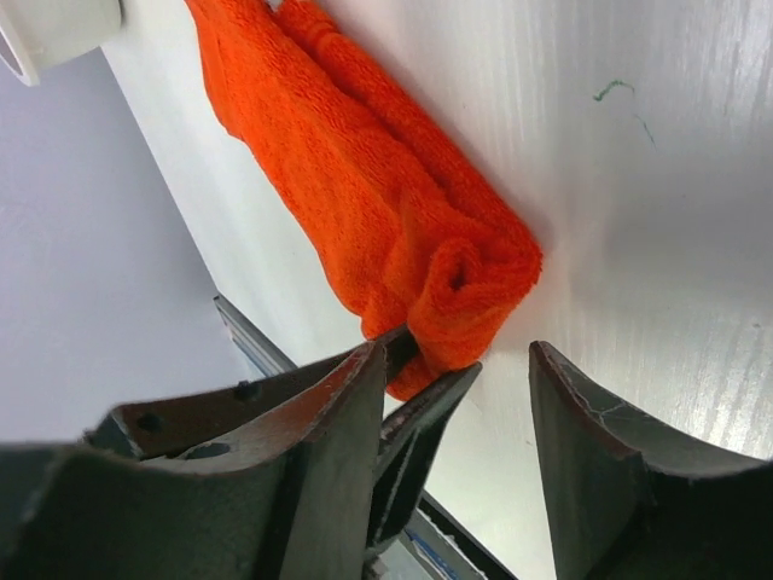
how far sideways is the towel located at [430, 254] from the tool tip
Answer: 0.8 centimetres left
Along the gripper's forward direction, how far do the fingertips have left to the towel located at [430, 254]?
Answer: approximately 3.7 centimetres
